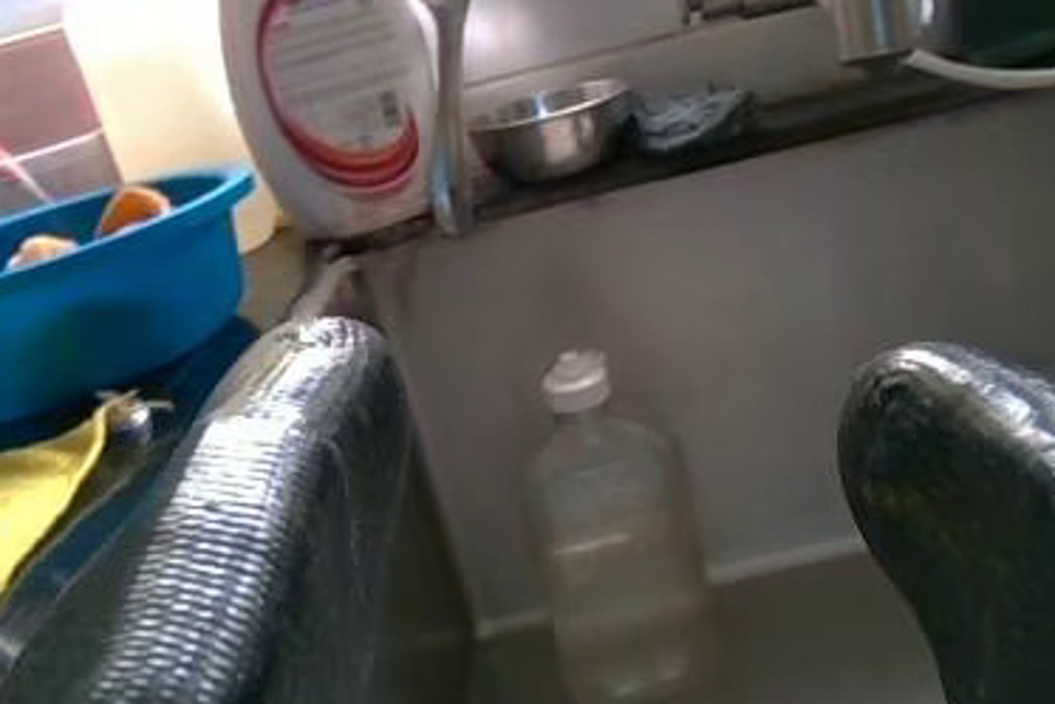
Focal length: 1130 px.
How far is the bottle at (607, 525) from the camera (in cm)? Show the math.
Real size ≈ 7.4 cm
Endpoints: (542, 540), (689, 508)
Size in the image = √((689 − 542)² + (540 − 508)²) = 150 px
Distance from the camera = focal length × real size ÷ size in the image = 1130 × 7.4 ÷ 150 = 55.7 cm
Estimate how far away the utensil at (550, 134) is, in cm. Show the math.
Real size ≈ 7.2 cm
Endpoints: (481, 152), (626, 116)
Size in the image = √((626 − 481)² + (152 − 116)²) = 149 px
Distance from the camera = focal length × real size ÷ size in the image = 1130 × 7.2 ÷ 149 = 54.6 cm
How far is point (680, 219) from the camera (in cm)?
54.6
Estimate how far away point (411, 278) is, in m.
0.551
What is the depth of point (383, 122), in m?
0.528
